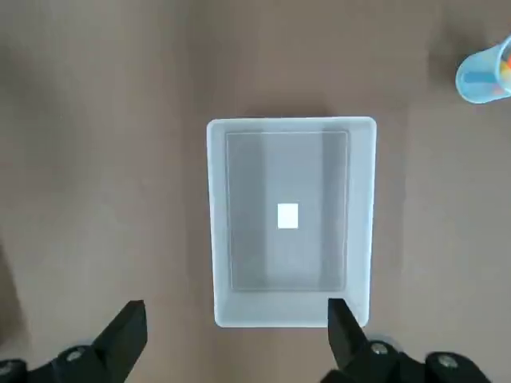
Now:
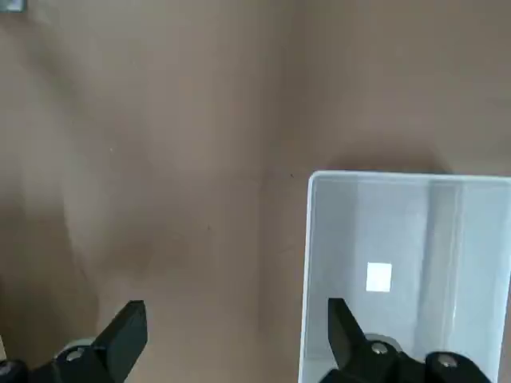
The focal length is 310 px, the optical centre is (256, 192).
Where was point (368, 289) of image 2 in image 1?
[280, 227]
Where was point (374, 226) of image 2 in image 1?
[279, 170]
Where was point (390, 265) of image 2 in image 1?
[296, 204]
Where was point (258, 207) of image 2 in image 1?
[178, 162]
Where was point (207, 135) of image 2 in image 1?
[127, 100]
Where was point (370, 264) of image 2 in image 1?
[279, 205]
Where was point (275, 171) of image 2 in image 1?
[190, 129]
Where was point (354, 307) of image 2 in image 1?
[269, 244]
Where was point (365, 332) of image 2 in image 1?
[281, 263]
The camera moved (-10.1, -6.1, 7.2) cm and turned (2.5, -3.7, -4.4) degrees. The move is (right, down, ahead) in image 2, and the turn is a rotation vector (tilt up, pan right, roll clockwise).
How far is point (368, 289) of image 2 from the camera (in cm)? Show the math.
Same point in image 1: (280, 227)
Lens distortion: small
Corrected for the turn = (280, 227) rotated by (-2.5, 3.7, 4.4) degrees = (297, 244)
Shift in x = 297 - 368 = -71 px
Pixels from centre = 297 - 256 = 41 px
Depth = (focal length × move right - pixels from centre × move ahead) / shift = (310 × (-10.1) - 41 × 7.2) / (-71) = (-3131 - 295.2) / (-71) = -3426.2 / (-71) = 48.3 cm
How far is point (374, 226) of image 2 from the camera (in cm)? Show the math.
Same point in image 1: (279, 170)
Lens distortion: small
Corrected for the turn = (279, 170) rotated by (-2.5, 3.7, 4.4) degrees = (300, 186)
Shift in x = 300 - 374 = -74 px
Pixels from centre = 300 - 256 = 44 px
Depth = (focal length × move right - pixels from centre × move ahead) / shift = (310 × (-10.1) - 44 × 7.2) / (-74) = (-3131 - 316.8) / (-74) = -3447.8 / (-74) = 46.6 cm
